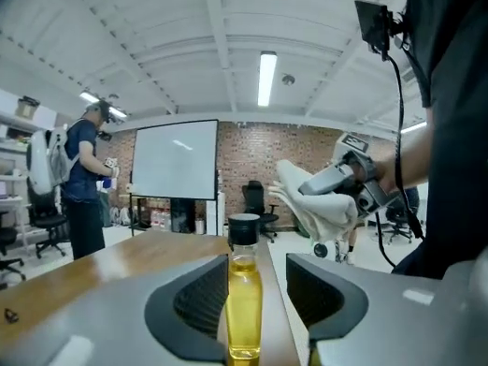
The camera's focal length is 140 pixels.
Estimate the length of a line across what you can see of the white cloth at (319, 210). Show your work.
Physical size ≈ 15.1 cm
Edges: (273, 184), (351, 229)
Apparent size = √((351 − 273)² + (229 − 184)²) = 90 px
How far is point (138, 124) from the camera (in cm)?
297.4
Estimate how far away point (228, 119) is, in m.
3.10
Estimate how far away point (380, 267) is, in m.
1.44
